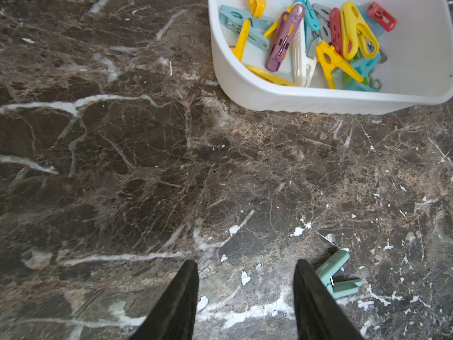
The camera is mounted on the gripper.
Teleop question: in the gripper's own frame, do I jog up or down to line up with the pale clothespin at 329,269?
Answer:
Down
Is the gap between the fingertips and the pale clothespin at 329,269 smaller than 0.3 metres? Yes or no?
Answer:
Yes
